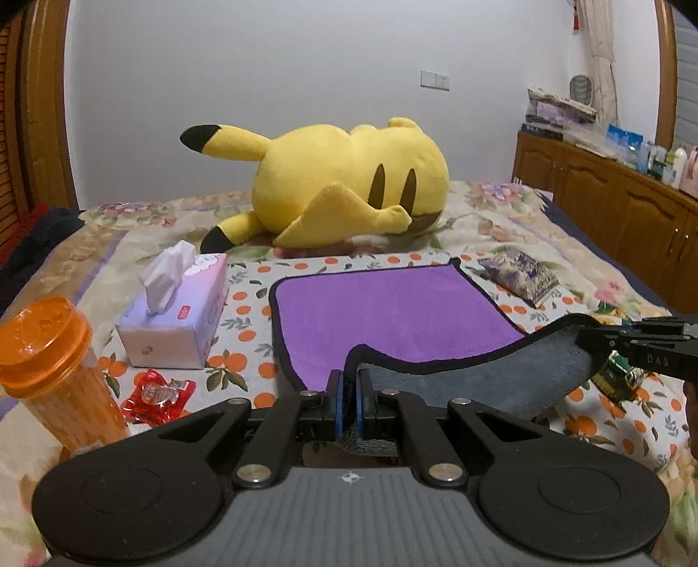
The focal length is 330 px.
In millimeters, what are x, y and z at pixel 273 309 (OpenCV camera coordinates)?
(-95, 9, 383)

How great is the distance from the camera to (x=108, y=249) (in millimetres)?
514

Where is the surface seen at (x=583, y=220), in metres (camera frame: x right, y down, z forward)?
(1.126, -0.400, 1.247)

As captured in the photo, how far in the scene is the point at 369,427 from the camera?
0.321 feet

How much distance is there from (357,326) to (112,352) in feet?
0.95

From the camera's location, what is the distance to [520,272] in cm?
45.1

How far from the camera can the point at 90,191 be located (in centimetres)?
127.4

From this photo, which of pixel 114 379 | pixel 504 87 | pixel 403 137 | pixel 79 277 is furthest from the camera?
pixel 504 87

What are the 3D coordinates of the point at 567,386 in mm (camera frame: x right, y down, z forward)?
(189, 73, 233)

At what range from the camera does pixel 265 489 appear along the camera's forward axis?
5.4cm

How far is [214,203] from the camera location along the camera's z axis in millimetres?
783

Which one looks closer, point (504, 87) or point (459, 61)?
point (459, 61)

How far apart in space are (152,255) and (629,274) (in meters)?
1.11

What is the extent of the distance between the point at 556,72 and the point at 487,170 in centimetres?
90.3

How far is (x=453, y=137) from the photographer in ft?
5.13

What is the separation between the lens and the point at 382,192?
565 mm

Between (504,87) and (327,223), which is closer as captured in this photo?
(327,223)

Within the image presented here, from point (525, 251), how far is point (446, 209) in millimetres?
258

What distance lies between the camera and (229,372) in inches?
11.80

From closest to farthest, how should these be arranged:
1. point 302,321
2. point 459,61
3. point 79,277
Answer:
point 302,321 → point 79,277 → point 459,61

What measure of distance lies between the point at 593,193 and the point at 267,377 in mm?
1594

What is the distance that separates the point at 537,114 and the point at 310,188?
5.589 feet

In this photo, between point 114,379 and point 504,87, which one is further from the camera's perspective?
point 504,87
